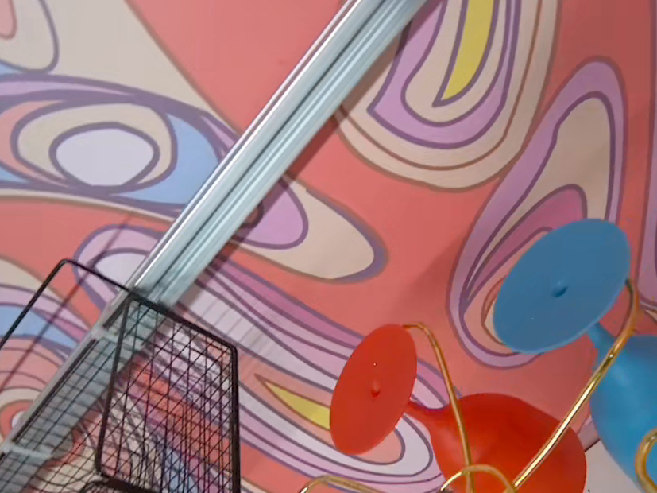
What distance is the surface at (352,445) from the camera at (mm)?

Roughly 296 mm from the viewpoint.

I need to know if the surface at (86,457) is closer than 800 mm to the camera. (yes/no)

Yes

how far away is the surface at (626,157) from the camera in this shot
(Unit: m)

The camera is 0.425 m from the surface at (626,157).

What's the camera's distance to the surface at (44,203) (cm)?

Roughly 42.5 cm from the viewpoint.

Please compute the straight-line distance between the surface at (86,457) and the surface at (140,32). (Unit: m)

Around 0.370 m, point to point.

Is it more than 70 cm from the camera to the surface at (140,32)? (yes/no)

No

